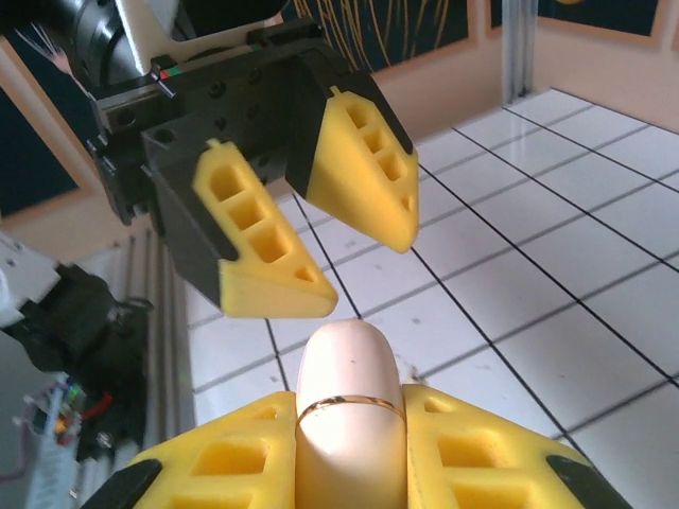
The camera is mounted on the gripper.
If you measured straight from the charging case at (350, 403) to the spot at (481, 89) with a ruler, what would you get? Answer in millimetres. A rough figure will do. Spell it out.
Eight hundred forty-three millimetres
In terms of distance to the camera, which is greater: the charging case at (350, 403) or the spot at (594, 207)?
The spot at (594, 207)
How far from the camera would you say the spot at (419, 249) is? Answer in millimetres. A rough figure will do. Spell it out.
Five hundred twenty-seven millimetres
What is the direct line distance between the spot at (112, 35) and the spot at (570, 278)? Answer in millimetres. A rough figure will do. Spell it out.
Four hundred forty-five millimetres
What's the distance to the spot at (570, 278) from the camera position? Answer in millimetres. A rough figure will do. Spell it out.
Four hundred thirty-eight millimetres
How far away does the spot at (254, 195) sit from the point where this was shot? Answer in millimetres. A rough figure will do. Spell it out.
One hundred thirty-one millimetres
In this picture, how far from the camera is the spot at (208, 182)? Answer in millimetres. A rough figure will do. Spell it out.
One hundred twenty-six millimetres
